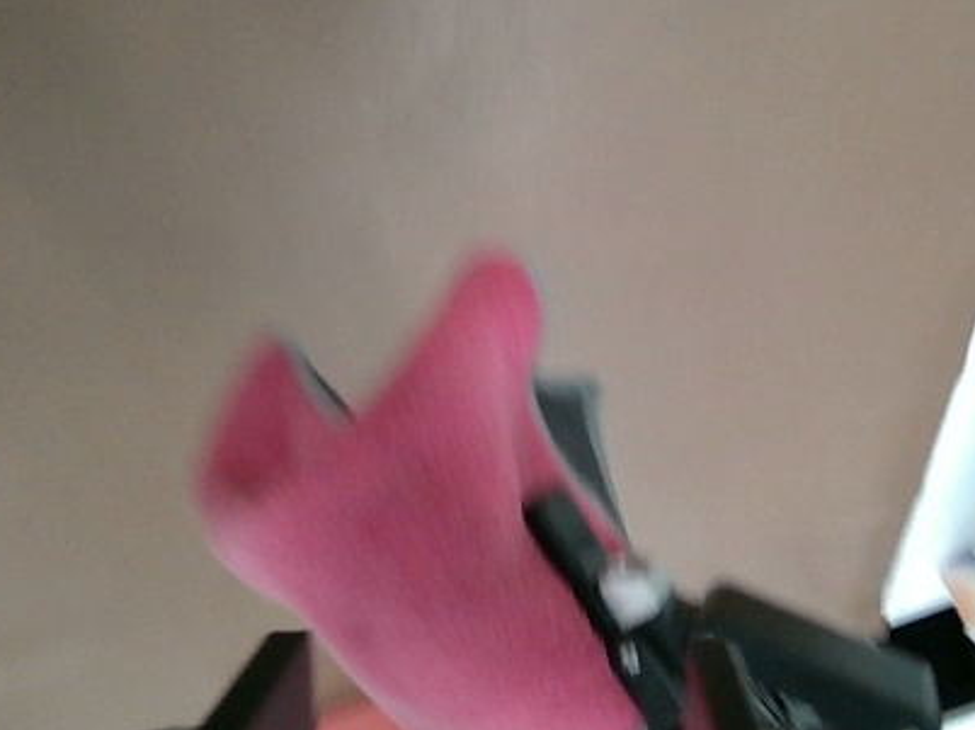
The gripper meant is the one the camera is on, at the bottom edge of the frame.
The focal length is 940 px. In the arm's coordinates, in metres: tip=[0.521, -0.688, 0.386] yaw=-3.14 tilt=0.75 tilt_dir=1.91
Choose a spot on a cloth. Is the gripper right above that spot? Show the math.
Cloth: at (428, 556)
Where the gripper would land: (413, 408)
Gap right in the picture ≈ -0.004 m
Gap up in the picture ≈ -0.023 m
Picture right, in the arm's axes = (cos(yaw), sin(yaw)) = (cos(-3.14), sin(-3.14)) = (-1.000, -0.002)
Picture up, in the arm's axes = (-sin(yaw), cos(yaw)) = (0.002, -1.000)
Move = gap right × picture right + gap up × picture up = -0.004 × (-1.000, -0.002) + (-0.023) × (0.002, -1.000) = (0.004, 0.023) m
New position = tip + move = (0.521, -0.688) + (0.004, 0.023) = (0.525, -0.665) m
Distance to move = √(0.004² + 0.023²) = 0.023 m
Lined up (within 0.02 m)? 0.023 ≥ 0.02, so no
